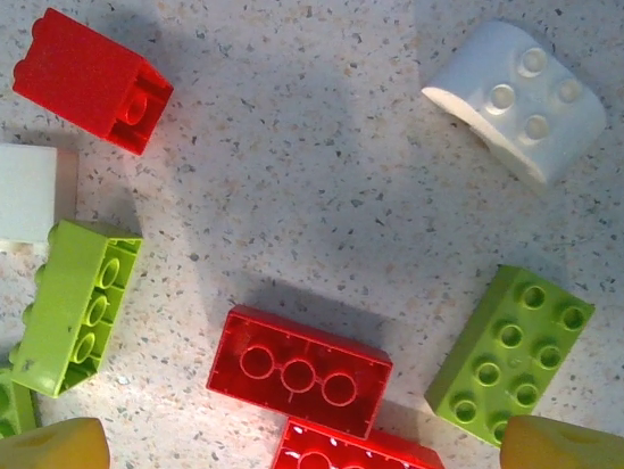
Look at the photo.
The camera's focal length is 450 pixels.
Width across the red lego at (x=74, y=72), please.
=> 0.031 metres.
